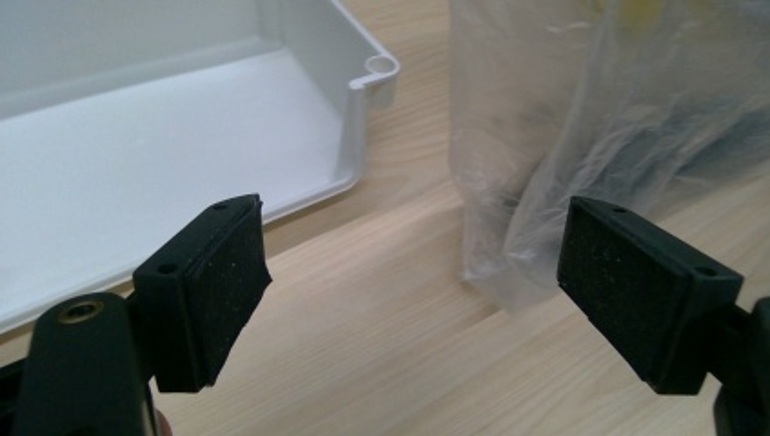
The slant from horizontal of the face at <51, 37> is 85 degrees.
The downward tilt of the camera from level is 55 degrees.
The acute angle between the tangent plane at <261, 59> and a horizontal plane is 3 degrees.
